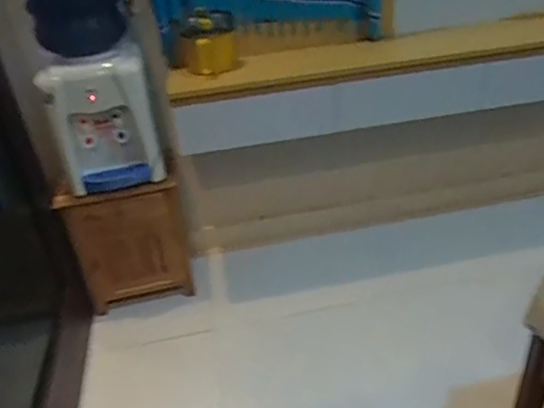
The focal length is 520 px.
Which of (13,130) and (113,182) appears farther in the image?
(113,182)

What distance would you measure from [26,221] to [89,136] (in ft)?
1.133

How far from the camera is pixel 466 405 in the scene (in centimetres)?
135.4

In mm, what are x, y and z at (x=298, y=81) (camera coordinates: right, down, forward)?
(92, -423, 1784)

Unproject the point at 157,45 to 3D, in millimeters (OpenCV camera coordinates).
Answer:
(-402, -554, 1804)

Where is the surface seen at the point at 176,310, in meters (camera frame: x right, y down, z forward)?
(-0.353, 0.394, 1.905)

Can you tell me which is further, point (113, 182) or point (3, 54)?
point (113, 182)

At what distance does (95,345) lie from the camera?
5.450ft

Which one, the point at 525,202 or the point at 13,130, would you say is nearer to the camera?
the point at 13,130

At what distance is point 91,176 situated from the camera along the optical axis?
1661 mm

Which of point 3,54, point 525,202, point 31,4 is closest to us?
point 3,54

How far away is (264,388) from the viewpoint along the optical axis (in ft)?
5.142

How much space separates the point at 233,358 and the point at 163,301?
0.409 meters

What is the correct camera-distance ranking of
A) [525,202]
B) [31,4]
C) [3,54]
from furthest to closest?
[525,202] > [31,4] > [3,54]

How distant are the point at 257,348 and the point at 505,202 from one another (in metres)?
1.306

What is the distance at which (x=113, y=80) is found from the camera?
155.8 centimetres

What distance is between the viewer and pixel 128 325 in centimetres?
186.6

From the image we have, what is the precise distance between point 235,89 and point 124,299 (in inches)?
34.67

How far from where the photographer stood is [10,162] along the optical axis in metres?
1.534

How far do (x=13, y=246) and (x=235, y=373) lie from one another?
842 millimetres

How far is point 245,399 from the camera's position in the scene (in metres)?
1.553

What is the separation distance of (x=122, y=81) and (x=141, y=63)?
229 mm

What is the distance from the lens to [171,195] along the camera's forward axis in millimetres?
1732
